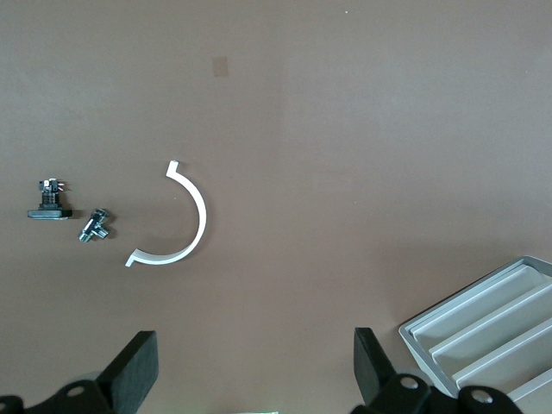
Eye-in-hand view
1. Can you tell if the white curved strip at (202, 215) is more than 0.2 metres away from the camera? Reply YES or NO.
YES.
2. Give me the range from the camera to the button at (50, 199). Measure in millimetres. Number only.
534
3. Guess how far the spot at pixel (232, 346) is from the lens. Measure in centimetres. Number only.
62.5
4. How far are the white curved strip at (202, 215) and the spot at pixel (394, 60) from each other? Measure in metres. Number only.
0.405
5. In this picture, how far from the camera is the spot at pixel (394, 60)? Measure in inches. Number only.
21.3
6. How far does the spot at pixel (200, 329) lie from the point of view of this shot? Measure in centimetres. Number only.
61.4
